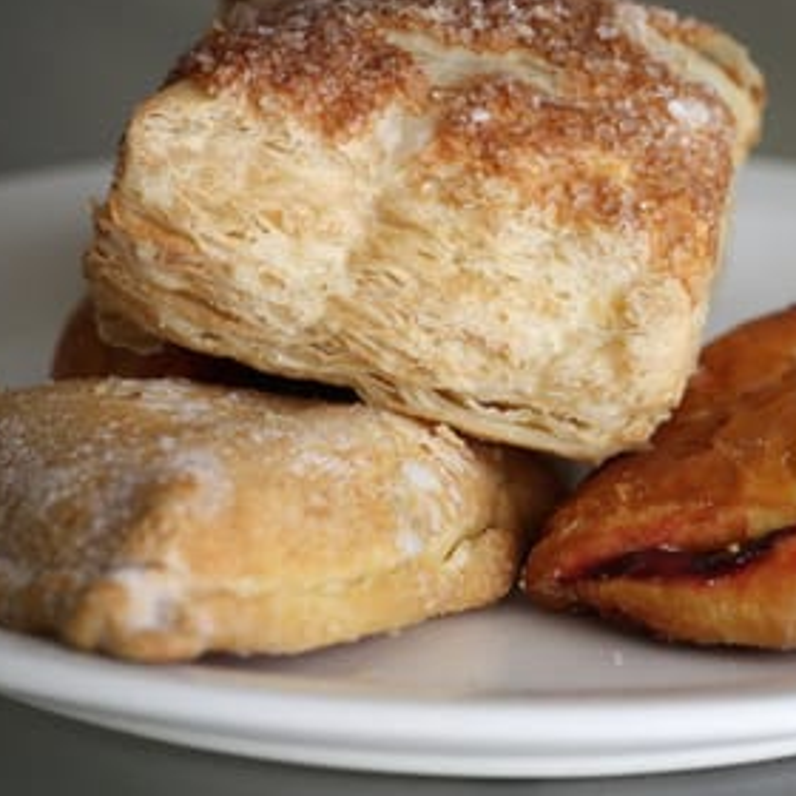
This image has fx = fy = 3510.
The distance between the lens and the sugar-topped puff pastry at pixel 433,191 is 42.4 centimetres.
